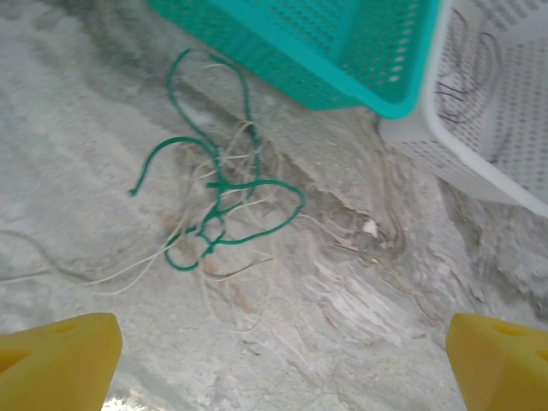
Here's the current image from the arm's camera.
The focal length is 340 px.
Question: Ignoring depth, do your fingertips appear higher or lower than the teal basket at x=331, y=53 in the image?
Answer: lower

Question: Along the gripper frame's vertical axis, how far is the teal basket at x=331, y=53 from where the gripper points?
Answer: up by 6.4 centimetres

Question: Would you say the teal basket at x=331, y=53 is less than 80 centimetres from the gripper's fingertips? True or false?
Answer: true

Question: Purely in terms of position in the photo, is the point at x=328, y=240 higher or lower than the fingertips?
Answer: higher

